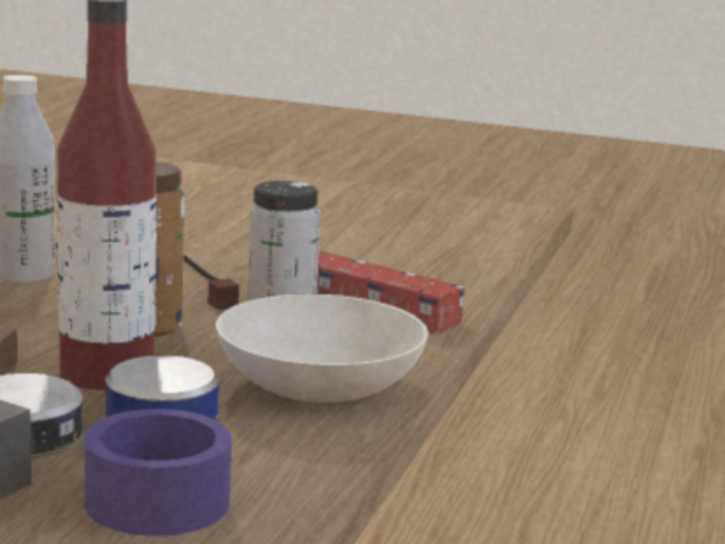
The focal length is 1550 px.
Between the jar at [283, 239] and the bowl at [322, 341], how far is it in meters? ~0.12 m
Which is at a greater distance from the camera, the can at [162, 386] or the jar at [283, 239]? the jar
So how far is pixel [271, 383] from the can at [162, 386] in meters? ~0.09 m
